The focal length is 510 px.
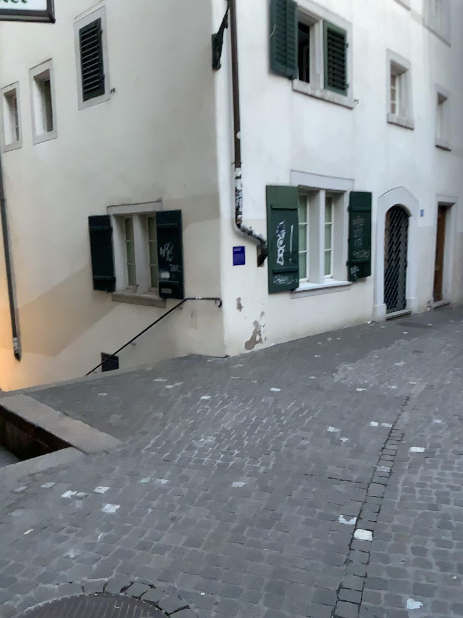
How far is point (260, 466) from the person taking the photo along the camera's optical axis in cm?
371

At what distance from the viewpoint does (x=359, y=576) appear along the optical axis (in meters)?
2.40

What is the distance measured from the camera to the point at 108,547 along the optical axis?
103 inches

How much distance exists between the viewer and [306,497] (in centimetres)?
323

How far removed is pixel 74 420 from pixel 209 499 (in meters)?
2.14

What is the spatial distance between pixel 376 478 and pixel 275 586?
4.74ft

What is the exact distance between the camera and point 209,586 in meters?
2.31

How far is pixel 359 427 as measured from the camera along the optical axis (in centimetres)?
453

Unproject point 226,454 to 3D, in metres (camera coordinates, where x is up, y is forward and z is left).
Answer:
(-1.16, 3.94, 0.03)

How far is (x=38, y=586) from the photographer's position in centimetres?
226

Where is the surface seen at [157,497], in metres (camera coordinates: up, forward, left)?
(-1.22, 3.22, 0.46)

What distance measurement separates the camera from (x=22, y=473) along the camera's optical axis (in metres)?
3.73

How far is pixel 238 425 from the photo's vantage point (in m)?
4.59

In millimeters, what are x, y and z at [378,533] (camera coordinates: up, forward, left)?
(-1258, 2799, -806)
